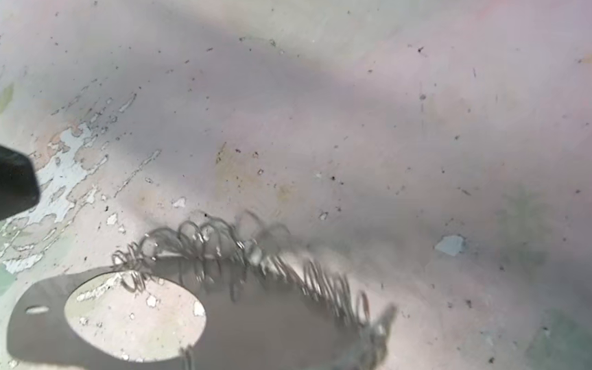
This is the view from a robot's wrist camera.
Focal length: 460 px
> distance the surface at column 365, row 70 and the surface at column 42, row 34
about 25.3 cm
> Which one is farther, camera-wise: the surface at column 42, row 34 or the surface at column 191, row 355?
the surface at column 42, row 34
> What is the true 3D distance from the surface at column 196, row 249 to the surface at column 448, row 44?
about 17.3 cm
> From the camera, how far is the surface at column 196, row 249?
about 26.5 cm
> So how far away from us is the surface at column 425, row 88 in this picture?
about 26.7 cm
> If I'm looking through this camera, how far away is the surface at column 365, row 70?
about 27.6 cm
